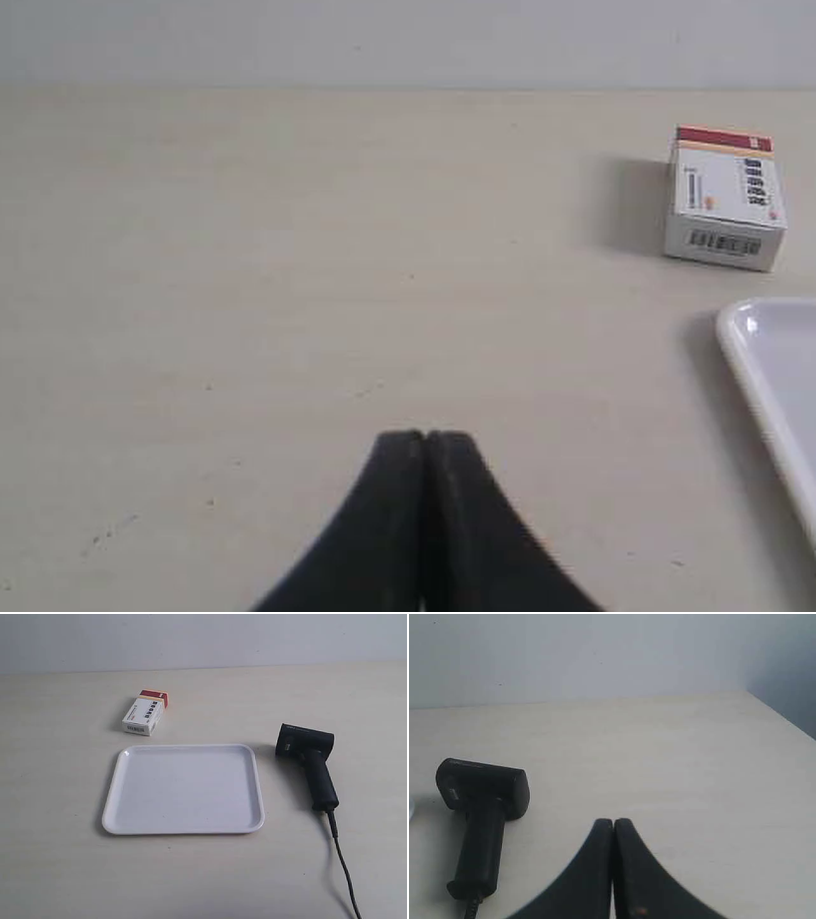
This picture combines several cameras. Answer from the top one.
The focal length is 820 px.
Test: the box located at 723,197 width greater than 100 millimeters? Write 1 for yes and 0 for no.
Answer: 0
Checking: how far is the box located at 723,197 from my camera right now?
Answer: The camera is separated from the box located at 723,197 by 470 millimeters.
